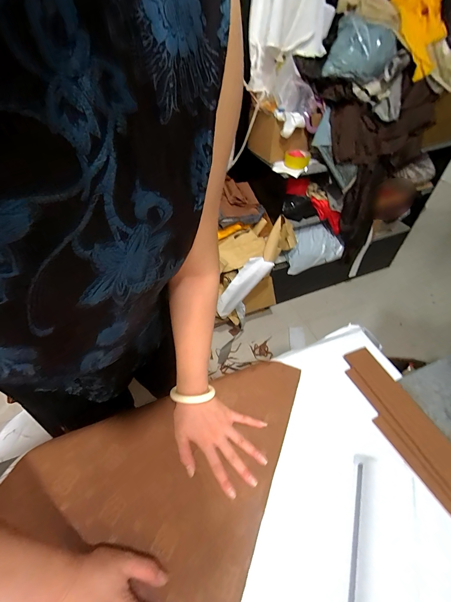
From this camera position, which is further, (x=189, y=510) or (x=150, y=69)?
(x=189, y=510)

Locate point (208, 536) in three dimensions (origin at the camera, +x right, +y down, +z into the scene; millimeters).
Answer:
(-24, 332, 374)

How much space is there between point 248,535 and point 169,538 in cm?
11.1

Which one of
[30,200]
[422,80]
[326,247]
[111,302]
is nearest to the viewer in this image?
[30,200]

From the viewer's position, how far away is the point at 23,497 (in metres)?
0.43

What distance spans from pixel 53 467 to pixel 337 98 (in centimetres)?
135.4

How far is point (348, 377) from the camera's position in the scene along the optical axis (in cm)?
53.8

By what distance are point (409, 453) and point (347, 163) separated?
3.323 feet

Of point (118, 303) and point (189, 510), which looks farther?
point (189, 510)

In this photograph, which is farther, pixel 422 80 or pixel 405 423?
pixel 422 80

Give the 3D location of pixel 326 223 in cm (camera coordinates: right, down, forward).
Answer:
(49.9, -38.1, 130.5)

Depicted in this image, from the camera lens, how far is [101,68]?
0.449 feet

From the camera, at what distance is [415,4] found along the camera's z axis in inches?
37.46

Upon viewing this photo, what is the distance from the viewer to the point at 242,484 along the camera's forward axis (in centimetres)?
41.6

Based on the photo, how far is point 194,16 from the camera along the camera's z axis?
0.15 meters

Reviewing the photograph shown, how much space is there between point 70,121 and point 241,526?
49.6 centimetres

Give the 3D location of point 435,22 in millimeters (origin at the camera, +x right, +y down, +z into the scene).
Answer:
(781, -1036, 988)

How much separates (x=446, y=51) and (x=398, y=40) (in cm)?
24.2

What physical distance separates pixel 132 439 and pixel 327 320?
4.321 feet

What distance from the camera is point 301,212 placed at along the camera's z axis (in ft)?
3.97

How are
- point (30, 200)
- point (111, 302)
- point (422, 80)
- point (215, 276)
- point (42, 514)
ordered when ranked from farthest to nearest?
point (422, 80)
point (42, 514)
point (215, 276)
point (111, 302)
point (30, 200)

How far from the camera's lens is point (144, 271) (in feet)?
0.77

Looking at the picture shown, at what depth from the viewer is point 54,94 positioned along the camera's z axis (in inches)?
5.03
